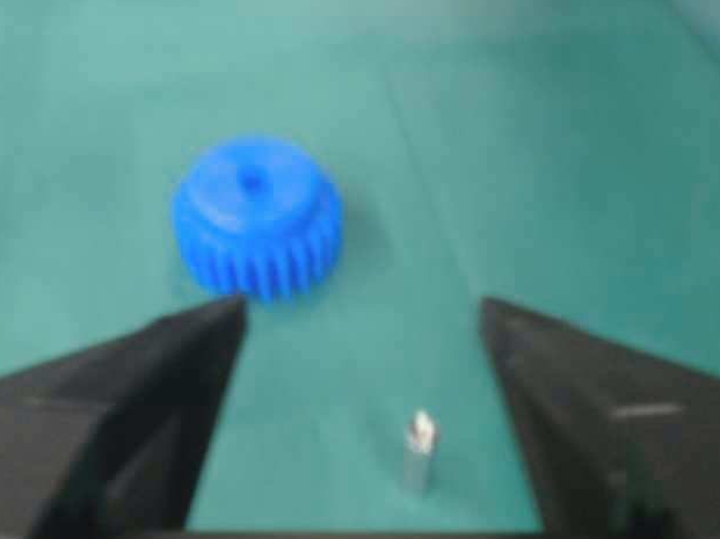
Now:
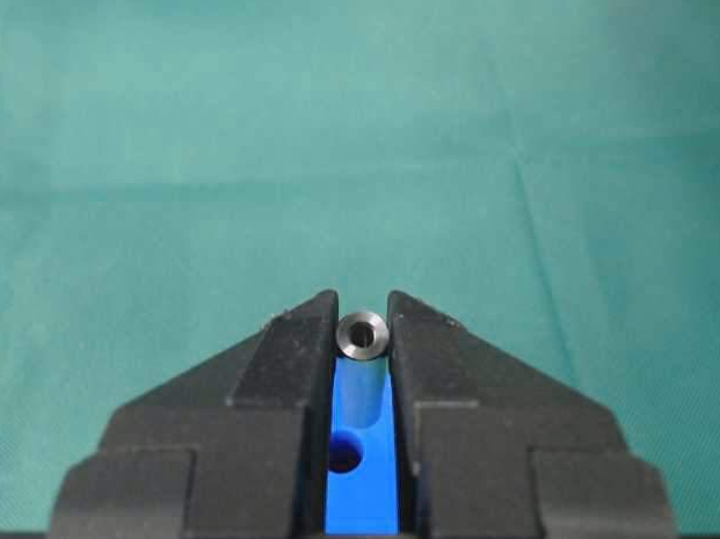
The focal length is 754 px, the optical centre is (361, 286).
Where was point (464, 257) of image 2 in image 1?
[345, 107]
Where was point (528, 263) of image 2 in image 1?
[391, 108]
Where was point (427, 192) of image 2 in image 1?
[318, 72]
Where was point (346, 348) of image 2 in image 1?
moved
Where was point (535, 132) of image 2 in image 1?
[397, 35]
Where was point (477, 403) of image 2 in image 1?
on the gripper
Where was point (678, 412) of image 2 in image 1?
[496, 181]
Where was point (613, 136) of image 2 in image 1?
[454, 34]
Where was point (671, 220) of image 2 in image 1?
[494, 79]
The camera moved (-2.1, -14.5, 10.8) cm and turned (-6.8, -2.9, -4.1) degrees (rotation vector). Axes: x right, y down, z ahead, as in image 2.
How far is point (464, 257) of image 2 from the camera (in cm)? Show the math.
Match in image 1: (345, 107)
Lens distortion: small
With the camera's turn undone = (345, 107) rotated by (6.8, 2.9, 4.1) degrees = (400, 10)
Shift in y = 10 - 257 = -247 px
Pixels from centre = 10 - 286 = -276 px
Depth = (focal length * move down - pixels from centre * move ahead) / shift = (754 * (-14.5) - (-276) * 10.8) / (-247) = (-10933 - (-2980.8)) / (-247) = -7952.2 / (-247) = 32.2 cm
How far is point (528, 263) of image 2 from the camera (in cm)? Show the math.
Match in image 1: (391, 108)
Lens distortion: small
With the camera's turn undone = (391, 108) rotated by (6.8, 2.9, 4.1) degrees = (448, 14)
Shift in y = 14 - 263 = -249 px
Pixels from centre = 14 - 286 = -272 px
Depth = (focal length * move down - pixels from centre * move ahead) / shift = (754 * (-14.5) - (-272) * 10.8) / (-249) = (-10933 - (-2937.6)) / (-249) = -7995.4 / (-249) = 32.1 cm
